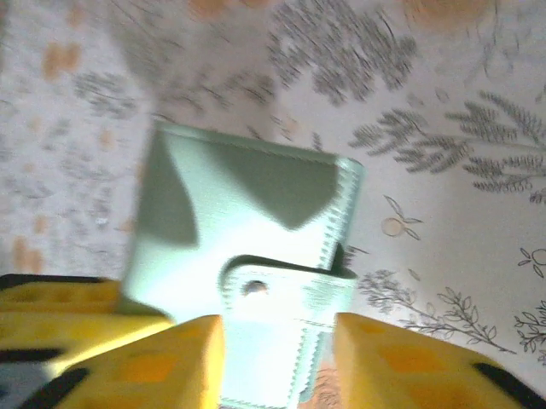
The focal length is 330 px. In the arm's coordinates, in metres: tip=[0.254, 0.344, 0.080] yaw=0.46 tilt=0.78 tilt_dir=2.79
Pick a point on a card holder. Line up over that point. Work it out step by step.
Card holder: pixel (241, 230)
Going straight down, the gripper lands at: (309, 318)
Error right in the picture ≈ -0.015 m
Error up in the picture ≈ 0.029 m
Picture right, in the arm's axes = (cos(yaw), sin(yaw)) = (cos(0.46), sin(0.46)) = (0.896, 0.444)
Picture up, in the arm's axes = (-sin(yaw), cos(yaw)) = (-0.444, 0.896)
Move = error right × picture right + error up × picture up = -0.015 × (0.896, 0.444) + 0.029 × (-0.444, 0.896) = (-0.026, 0.019) m
Goal = tip + move = (0.254, 0.344) + (-0.026, 0.019) = (0.228, 0.363) m
Length of the move = √((-0.026)² + 0.019²) = 0.032 m
Lined up already (within 0.02 m)? 0.032 ≥ 0.02, so no
